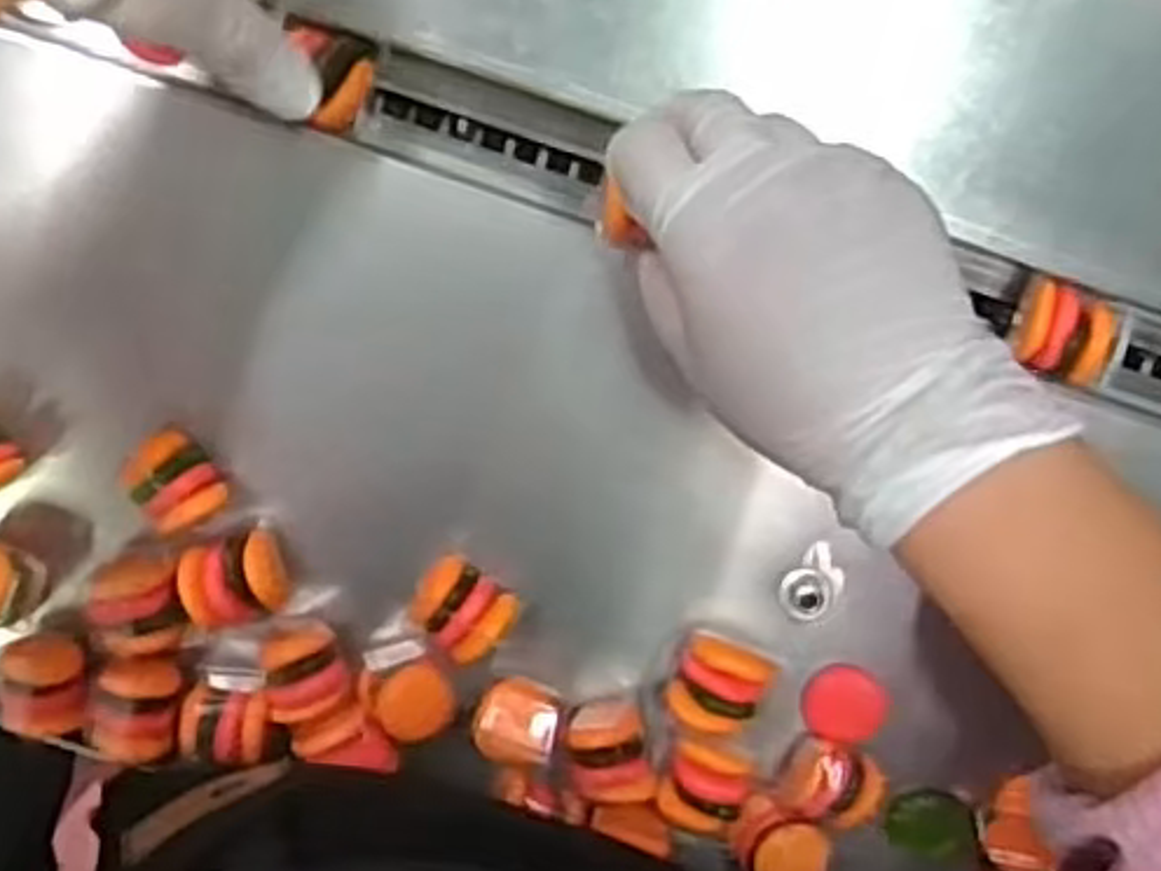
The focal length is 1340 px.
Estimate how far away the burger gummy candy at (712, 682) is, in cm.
47.6
